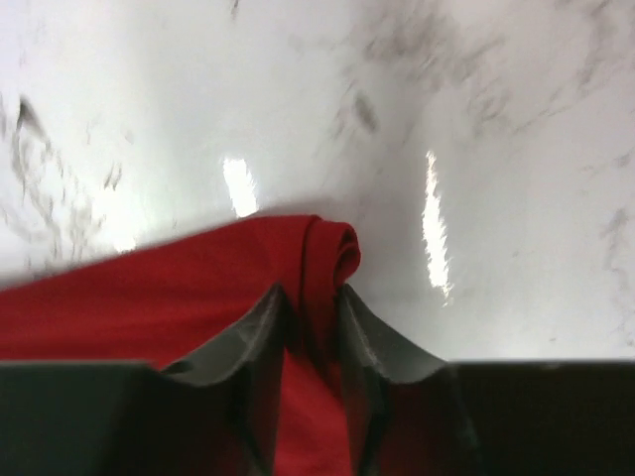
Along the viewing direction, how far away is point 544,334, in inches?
5.7
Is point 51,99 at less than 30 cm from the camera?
Yes.
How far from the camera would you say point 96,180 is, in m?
0.152
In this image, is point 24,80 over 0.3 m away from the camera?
No.
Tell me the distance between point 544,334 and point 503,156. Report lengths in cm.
7.1
